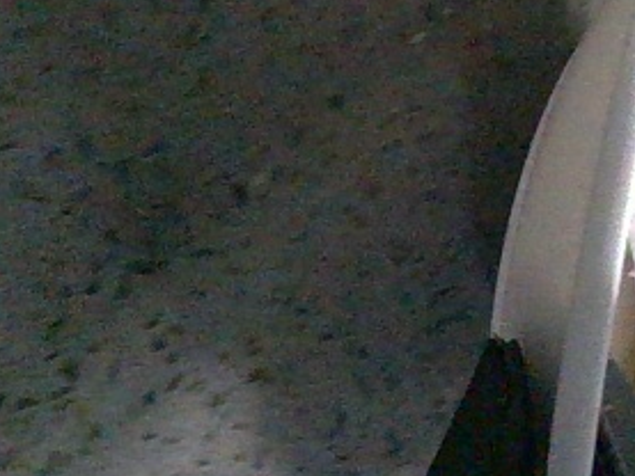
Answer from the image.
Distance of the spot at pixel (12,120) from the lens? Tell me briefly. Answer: The spot at pixel (12,120) appears at a camera distance of 0.088 m.
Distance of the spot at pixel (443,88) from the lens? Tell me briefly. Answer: The spot at pixel (443,88) appears at a camera distance of 0.133 m.
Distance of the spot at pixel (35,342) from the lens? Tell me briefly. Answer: The spot at pixel (35,342) appears at a camera distance of 0.095 m.
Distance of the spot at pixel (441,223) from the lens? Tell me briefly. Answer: The spot at pixel (441,223) appears at a camera distance of 0.141 m.
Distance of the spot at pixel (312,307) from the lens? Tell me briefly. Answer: The spot at pixel (312,307) appears at a camera distance of 0.123 m.
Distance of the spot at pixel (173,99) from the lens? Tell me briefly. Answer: The spot at pixel (173,99) appears at a camera distance of 0.101 m.
